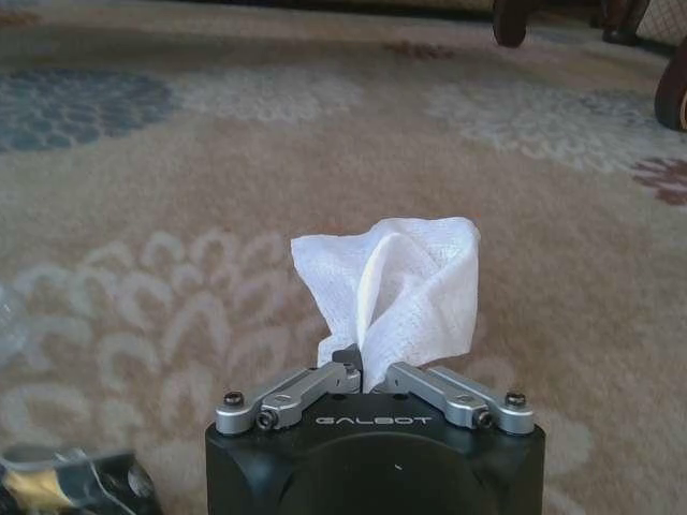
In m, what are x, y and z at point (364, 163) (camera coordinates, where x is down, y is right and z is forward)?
(-0.120, 0.032, 0.522)

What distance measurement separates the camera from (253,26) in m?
1.223

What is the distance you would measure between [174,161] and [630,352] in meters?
0.480

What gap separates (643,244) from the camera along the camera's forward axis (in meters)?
0.418

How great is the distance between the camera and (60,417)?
230 mm

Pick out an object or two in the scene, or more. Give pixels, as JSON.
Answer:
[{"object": "white paper", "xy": [397, 283]}]

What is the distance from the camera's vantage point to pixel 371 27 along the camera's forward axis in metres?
1.358

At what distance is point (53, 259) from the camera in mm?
336

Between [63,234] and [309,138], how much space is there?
32.1cm

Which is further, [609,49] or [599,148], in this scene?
[609,49]

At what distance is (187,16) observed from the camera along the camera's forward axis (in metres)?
1.275

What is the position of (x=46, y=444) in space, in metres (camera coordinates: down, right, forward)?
(0.096, -0.152, 0.217)

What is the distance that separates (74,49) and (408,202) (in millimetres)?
840

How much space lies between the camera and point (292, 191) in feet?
1.478

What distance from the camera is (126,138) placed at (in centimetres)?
53.0

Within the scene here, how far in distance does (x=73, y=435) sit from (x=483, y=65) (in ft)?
3.579

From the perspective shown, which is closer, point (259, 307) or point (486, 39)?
point (259, 307)
